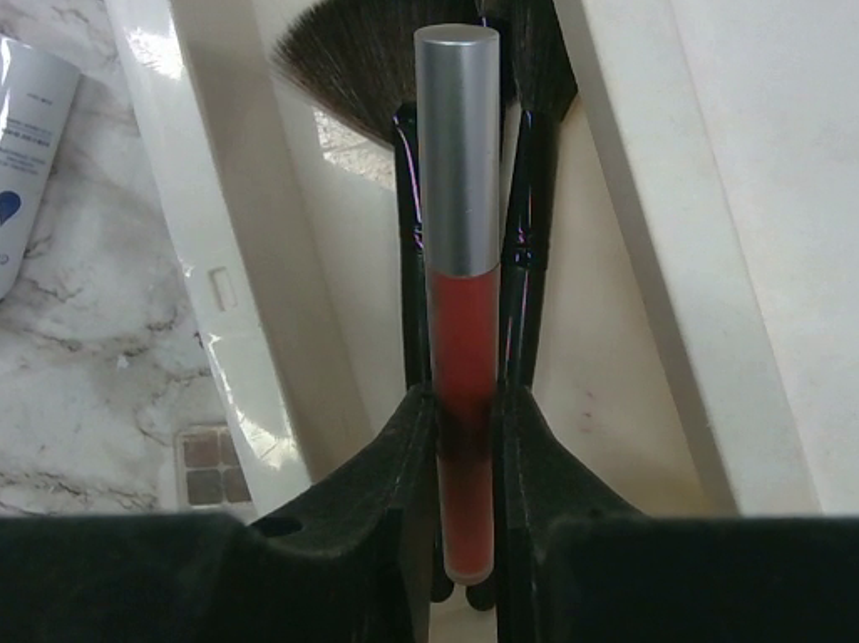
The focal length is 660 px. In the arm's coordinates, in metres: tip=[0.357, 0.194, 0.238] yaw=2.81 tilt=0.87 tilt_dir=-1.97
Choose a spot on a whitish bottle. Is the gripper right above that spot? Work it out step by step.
Whitish bottle: at (9, 126)
Spot straight below the gripper: (478, 398)
Error right in the picture: about -0.218 m
Error up in the picture: about 0.112 m
Picture right, in the arm's axes = (cos(yaw), sin(yaw)) = (cos(2.81), sin(2.81)) = (-0.946, 0.326)
Picture up, in the arm's axes = (-sin(yaw), cos(yaw)) = (-0.326, -0.946)
Move = error right * picture right + error up * picture up = -0.218 * (-0.946, 0.326) + 0.112 * (-0.326, -0.946) = (0.170, -0.177) m
New position = tip + move = (0.357, 0.194) + (0.170, -0.177) = (0.527, 0.017) m
Length of the move = sqrt(0.170^2 + (-0.177)^2) = 0.245 m
Lined up (within 0.02 m)? 0.245 >= 0.02, so no
